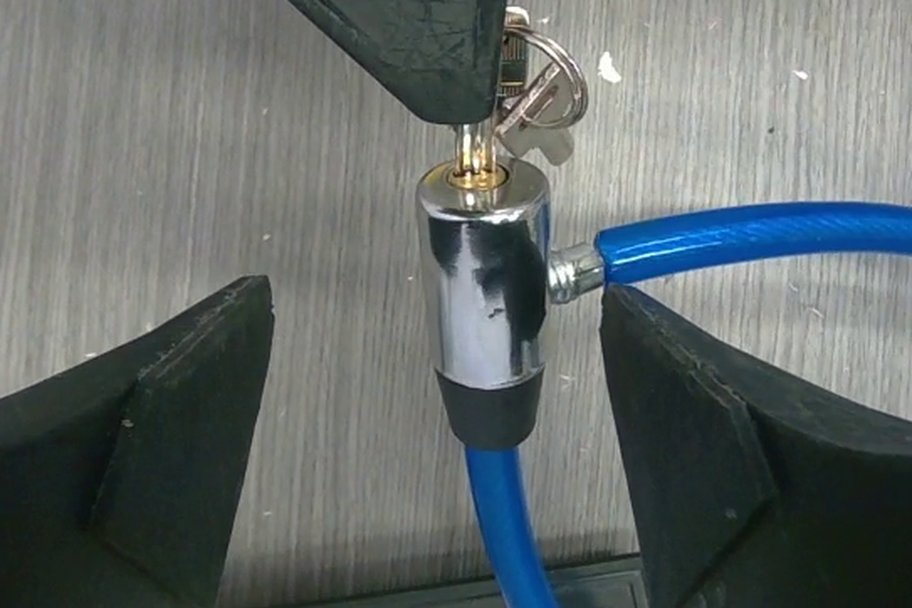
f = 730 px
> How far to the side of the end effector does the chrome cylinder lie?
right: 1.0cm
